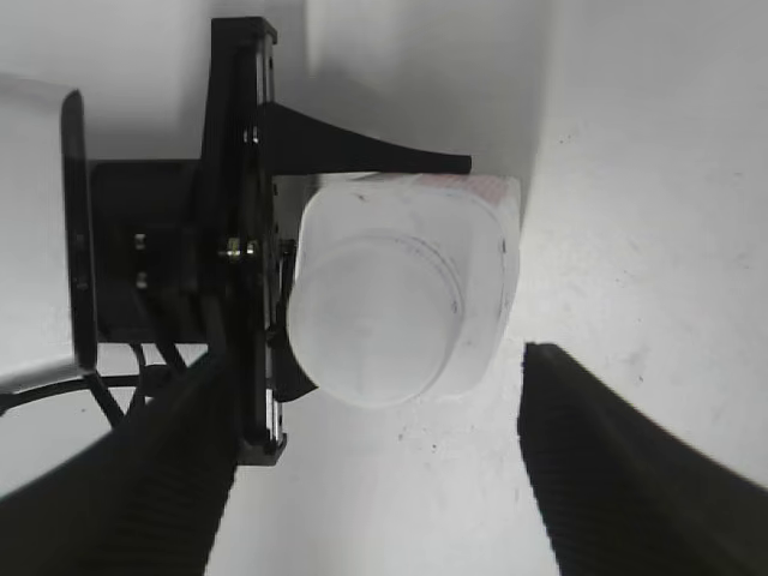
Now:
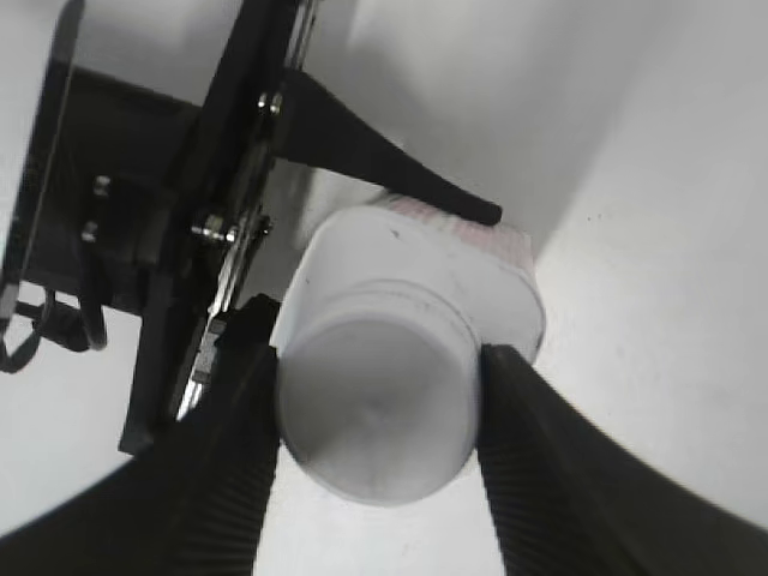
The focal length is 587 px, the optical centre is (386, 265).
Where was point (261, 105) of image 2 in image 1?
[245, 140]
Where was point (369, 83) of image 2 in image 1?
[336, 98]
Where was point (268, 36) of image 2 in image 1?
[233, 86]
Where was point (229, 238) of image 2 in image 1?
[249, 252]
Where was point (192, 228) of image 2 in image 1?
[218, 253]
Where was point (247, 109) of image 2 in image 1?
[235, 148]
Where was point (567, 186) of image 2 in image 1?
[533, 122]
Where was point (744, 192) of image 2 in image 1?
[690, 70]
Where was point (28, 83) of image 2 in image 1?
[55, 166]
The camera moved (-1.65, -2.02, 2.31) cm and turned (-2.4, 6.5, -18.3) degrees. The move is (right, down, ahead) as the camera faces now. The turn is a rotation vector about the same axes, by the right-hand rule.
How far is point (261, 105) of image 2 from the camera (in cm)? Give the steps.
Same point in image 1: (245, 140)
Lens distortion: small
Corrected for the turn = (245, 140) rotated by (2.4, -6.5, 18.3) degrees = (225, 60)
Shift in y = 60 - 105 = -45 px
Pixels from centre = 60 - 265 = -205 px
Depth = (focal length * move down - pixels from centre * move ahead) / shift = (587 * (-2.02) - (-205) * 2.31) / (-45) = (-1185.74 - (-473.55)) / (-45) = -712.19 / (-45) = 15.8 cm
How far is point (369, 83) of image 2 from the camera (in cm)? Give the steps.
Same point in image 1: (336, 98)
Lens distortion: small
Corrected for the turn = (336, 98) rotated by (2.4, -6.5, 18.3) degrees = (329, 51)
Shift in x = 329 - 369 = -40 px
Pixels from centre = 329 - 386 = -57 px
Depth = (focal length * move right - pixels from centre * move ahead) / shift = (587 * (-1.65) - (-57) * 2.31) / (-40) = (-968.55 - (-131.67)) / (-40) = -836.88 / (-40) = 20.9 cm
